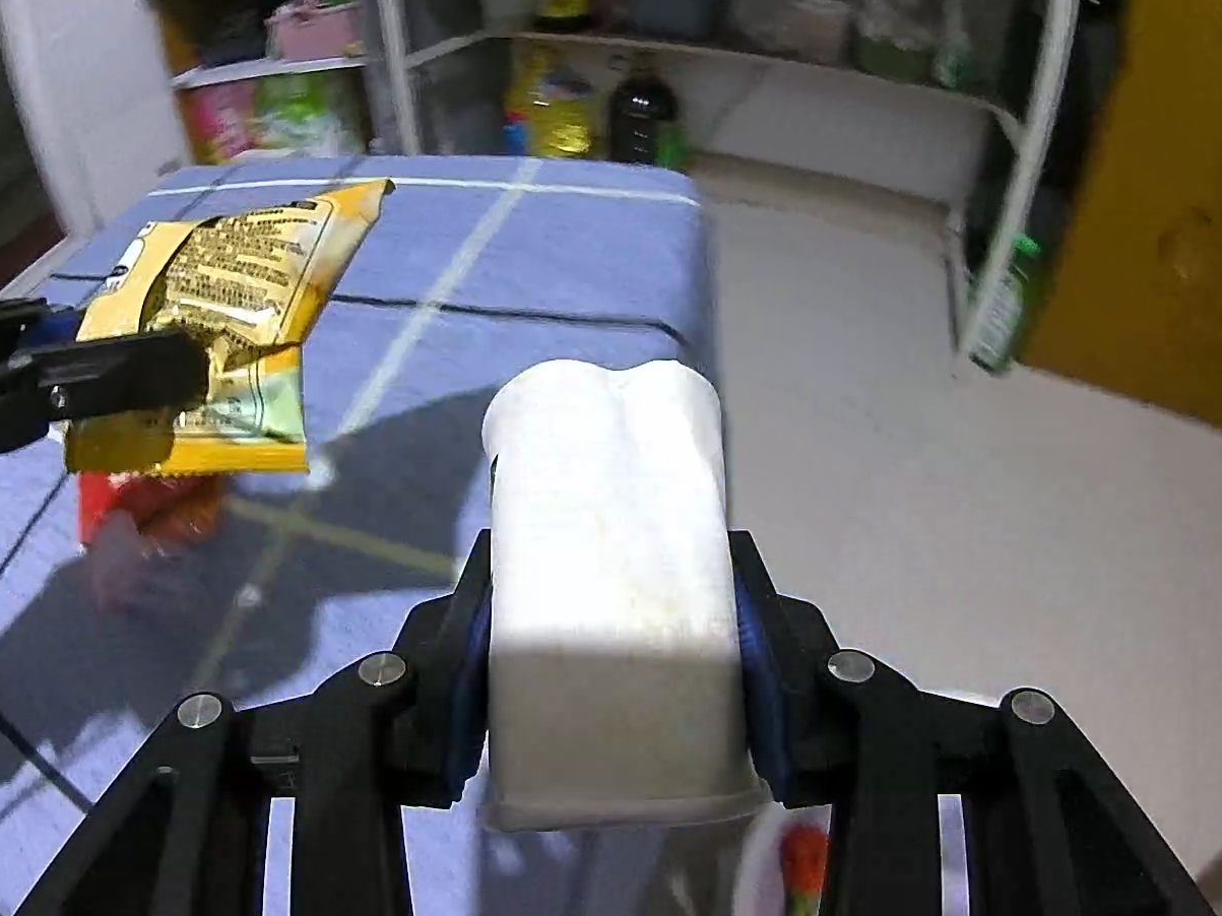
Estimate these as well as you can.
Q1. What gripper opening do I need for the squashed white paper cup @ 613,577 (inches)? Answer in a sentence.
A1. For the squashed white paper cup @ 613,577, the width is 1.5 in.

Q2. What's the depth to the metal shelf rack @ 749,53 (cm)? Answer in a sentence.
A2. The z-distance from the camera to the metal shelf rack @ 749,53 is 94.2 cm.

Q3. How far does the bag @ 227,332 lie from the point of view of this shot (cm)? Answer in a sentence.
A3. The bag @ 227,332 lies at roughly 12.9 cm from the camera.

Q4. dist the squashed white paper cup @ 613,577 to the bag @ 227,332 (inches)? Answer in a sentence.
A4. From the squashed white paper cup @ 613,577 to the bag @ 227,332 it is 4.3 in.

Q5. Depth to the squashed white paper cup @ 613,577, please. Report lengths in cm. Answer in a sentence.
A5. Relative to the camera, the squashed white paper cup @ 613,577 sits at a depth of 8.9 cm.

